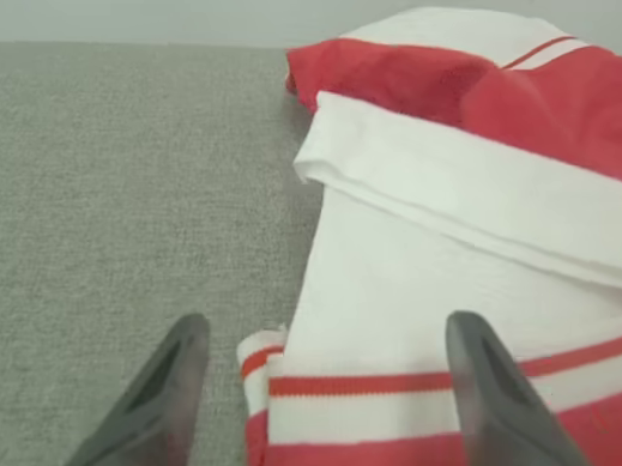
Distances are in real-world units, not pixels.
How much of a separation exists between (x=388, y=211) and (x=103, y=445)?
101mm

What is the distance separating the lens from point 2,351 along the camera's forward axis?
143mm

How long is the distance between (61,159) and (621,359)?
190 mm

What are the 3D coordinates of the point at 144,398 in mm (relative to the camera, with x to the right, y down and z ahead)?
(-25, 24, 83)

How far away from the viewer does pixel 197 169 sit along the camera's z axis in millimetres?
210

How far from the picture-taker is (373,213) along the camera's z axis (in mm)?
156

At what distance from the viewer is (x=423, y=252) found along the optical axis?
0.149 metres

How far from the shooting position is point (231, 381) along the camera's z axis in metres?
0.139

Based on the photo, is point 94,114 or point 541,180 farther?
point 94,114

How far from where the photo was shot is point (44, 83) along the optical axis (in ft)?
0.888

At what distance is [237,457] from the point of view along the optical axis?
0.123 m

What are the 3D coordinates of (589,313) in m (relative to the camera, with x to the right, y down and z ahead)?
(0.069, 0.020, 0.141)

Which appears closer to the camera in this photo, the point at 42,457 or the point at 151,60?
the point at 42,457

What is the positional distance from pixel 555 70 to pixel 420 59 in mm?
75

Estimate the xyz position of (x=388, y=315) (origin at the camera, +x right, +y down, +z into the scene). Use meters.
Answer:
(0.018, 0.019, 0.133)

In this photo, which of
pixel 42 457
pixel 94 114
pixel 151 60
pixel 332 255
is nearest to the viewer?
pixel 42 457

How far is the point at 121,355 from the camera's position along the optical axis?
5.65 inches

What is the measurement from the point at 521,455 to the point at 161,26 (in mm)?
485

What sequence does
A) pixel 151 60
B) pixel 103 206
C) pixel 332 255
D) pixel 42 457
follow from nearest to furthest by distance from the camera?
pixel 42 457 → pixel 332 255 → pixel 103 206 → pixel 151 60

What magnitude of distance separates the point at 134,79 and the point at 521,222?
19.6cm

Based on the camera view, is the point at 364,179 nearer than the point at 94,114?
Yes

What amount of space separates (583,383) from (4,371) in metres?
0.138

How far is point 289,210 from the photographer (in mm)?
193
